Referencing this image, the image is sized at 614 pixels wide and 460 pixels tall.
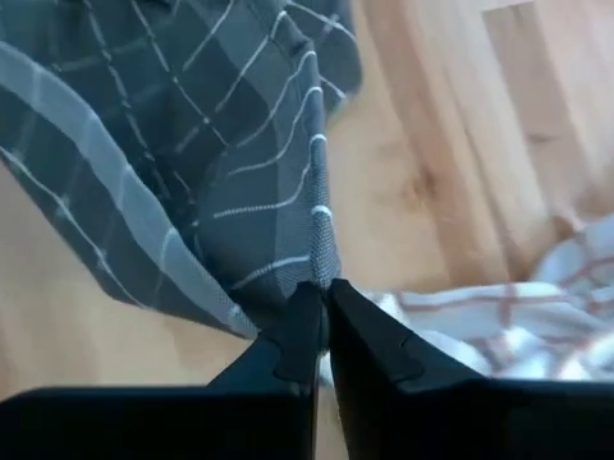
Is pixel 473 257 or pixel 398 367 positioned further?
pixel 473 257

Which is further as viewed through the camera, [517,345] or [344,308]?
[517,345]

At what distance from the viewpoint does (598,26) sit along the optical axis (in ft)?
1.053

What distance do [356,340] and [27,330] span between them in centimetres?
22.4

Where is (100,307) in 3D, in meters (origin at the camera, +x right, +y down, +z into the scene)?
(-0.119, 0.044, 0.231)

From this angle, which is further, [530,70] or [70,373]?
[530,70]

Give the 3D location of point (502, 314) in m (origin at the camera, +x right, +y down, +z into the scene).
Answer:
(0.116, 0.051, 0.251)

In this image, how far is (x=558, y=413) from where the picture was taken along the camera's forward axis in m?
0.035

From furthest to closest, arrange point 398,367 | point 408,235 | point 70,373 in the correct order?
point 408,235 → point 70,373 → point 398,367

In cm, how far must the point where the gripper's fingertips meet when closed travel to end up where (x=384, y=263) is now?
16.5

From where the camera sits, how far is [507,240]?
288mm

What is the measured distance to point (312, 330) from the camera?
75 millimetres

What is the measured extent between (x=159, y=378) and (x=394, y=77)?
0.243 m

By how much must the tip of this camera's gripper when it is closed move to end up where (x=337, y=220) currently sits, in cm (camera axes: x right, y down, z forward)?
(1.4, -2.5, 15.6)

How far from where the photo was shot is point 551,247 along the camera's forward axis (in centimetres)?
29.5

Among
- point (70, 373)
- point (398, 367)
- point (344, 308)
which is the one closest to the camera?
point (398, 367)

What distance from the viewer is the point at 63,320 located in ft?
0.740

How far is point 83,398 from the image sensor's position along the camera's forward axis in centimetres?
3.3

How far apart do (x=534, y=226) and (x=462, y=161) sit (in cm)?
6.8

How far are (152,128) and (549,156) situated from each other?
27.0 cm

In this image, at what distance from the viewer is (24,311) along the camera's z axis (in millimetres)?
222

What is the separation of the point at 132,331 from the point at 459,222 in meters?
0.218

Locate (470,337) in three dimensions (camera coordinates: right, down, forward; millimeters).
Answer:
(94, 63, 244)

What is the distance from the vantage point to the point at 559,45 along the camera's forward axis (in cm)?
31.2

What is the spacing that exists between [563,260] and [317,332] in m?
0.271

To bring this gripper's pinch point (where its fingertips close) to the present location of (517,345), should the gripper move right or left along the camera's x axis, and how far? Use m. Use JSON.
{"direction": "right", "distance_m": 0.110}

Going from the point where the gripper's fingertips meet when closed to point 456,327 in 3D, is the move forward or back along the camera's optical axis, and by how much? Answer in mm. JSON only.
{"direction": "forward", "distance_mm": 141}
